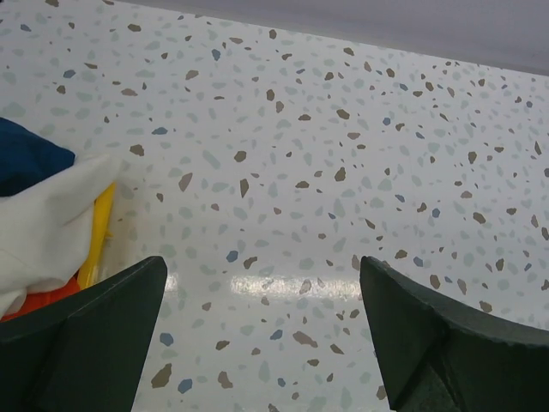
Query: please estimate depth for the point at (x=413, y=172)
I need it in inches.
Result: 19.3 inches
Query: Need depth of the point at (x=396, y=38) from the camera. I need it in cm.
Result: 57.8 centimetres
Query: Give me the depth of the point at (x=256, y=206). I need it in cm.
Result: 42.6 centimetres
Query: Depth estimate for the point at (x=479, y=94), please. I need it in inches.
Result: 22.5 inches
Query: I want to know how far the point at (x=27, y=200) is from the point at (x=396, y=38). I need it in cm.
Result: 59.0 centimetres
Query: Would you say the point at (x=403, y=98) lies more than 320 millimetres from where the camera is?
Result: yes
